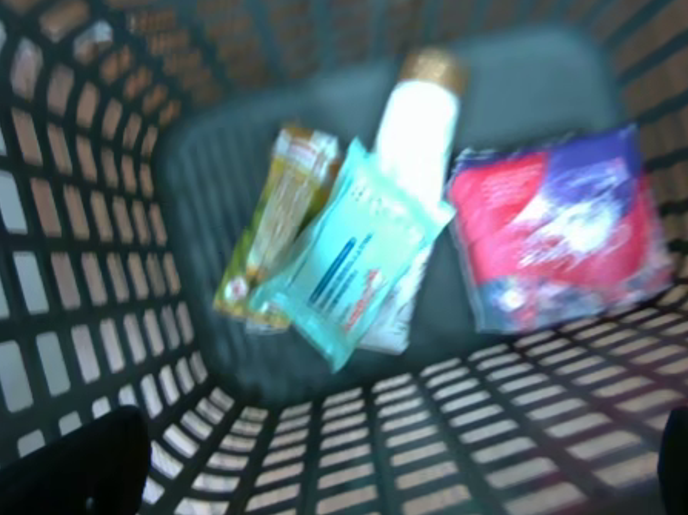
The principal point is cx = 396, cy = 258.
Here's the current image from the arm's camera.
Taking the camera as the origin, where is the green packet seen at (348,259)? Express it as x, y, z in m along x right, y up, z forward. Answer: (-0.031, 0.000, 0.323)
